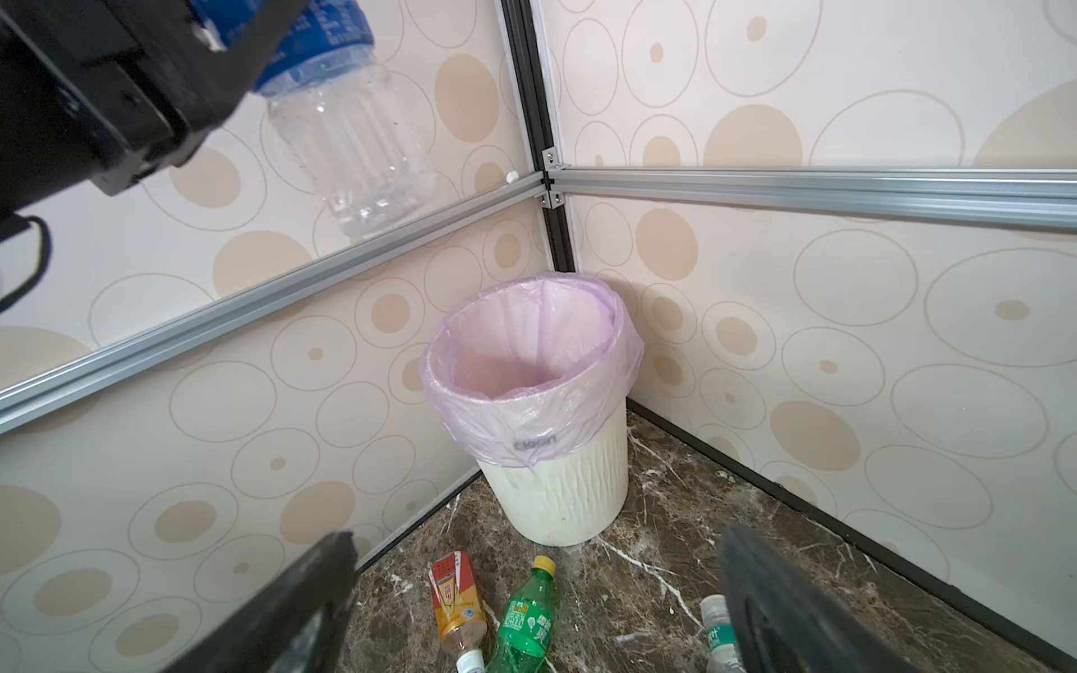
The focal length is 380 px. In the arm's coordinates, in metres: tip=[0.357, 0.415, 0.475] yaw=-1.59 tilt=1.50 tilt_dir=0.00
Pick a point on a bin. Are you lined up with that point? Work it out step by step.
Bin: at (559, 495)
Spot straight below the gripper: below the image
Gap right in the image ≈ -0.036 m
Gap up in the image ≈ 0.260 m
Image right, in the arm's axes = (cos(yaw), sin(yaw)) = (cos(-1.59), sin(-1.59)) = (-0.019, -1.000)
Image up, in the arm's axes = (-sin(yaw), cos(yaw)) = (1.000, -0.019)
Move = gap right * image right + gap up * image up = -0.036 * (-0.019, -1.000) + 0.260 * (1.000, -0.019) = (0.261, 0.031) m
New position = tip + move = (0.357, 0.415) + (0.261, 0.031) = (0.618, 0.446) m
Distance to move = sqrt(0.261^2 + 0.031^2) = 0.263 m
Lined up (within 0.02 m)? 0.263 >= 0.02, so no
